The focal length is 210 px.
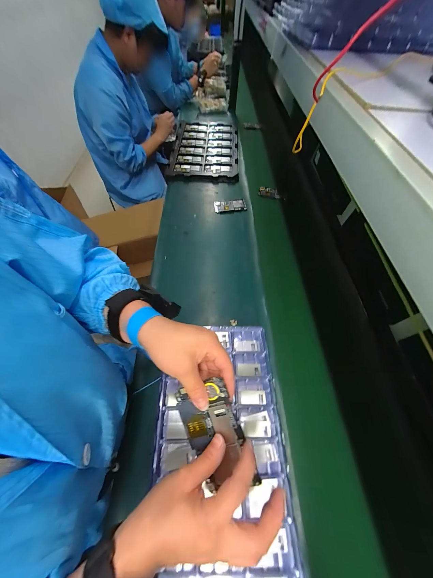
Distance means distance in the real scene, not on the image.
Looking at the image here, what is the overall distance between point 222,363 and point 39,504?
18.1 centimetres

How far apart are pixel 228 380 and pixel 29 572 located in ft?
0.669

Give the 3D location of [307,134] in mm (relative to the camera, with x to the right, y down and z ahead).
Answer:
(383, -654, 907)

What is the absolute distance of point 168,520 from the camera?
186 mm

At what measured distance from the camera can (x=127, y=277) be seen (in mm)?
300

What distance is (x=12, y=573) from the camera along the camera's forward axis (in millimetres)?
146

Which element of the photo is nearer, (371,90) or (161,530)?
(161,530)

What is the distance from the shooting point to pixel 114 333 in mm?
272

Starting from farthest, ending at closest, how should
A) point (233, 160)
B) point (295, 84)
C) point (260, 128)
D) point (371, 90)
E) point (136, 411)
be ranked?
point (260, 128) → point (233, 160) → point (295, 84) → point (136, 411) → point (371, 90)

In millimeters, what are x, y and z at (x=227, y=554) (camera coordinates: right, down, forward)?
(9, 223, 181)

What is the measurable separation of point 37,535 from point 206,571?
0.242m

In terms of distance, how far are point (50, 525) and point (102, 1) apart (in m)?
1.332

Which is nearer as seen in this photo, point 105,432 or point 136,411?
point 105,432

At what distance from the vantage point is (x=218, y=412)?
249 mm

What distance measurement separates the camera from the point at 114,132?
873 mm

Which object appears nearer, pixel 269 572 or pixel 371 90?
pixel 269 572

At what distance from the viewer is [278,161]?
126.9 centimetres

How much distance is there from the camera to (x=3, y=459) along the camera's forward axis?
5.90 inches

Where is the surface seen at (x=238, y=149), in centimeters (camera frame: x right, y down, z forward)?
(11.6, -72.1, 110.9)

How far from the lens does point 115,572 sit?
173mm

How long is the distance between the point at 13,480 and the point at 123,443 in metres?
0.375

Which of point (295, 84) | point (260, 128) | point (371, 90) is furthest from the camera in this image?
point (260, 128)

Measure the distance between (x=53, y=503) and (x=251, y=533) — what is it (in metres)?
0.168
